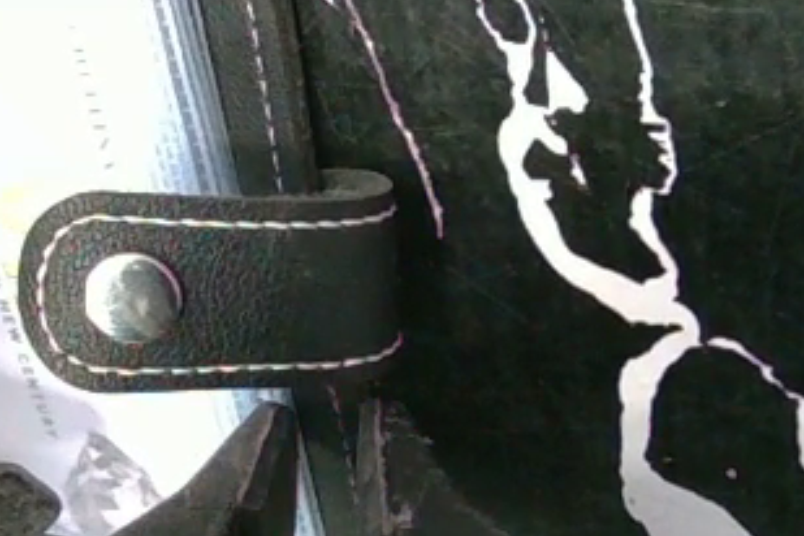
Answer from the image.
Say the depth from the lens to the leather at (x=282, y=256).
11.6 centimeters
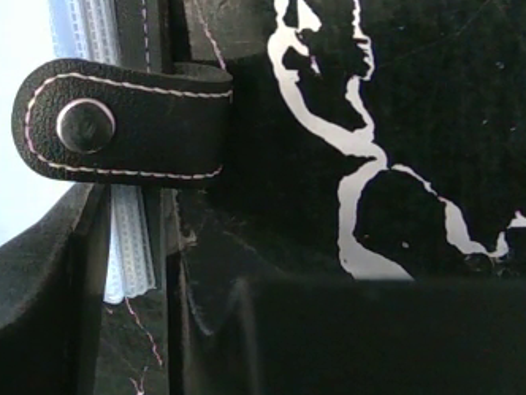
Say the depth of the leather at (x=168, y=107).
12.1 centimeters
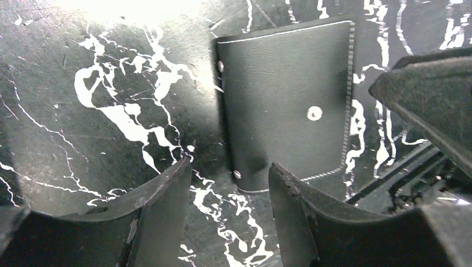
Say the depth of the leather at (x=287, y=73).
13.9 centimeters
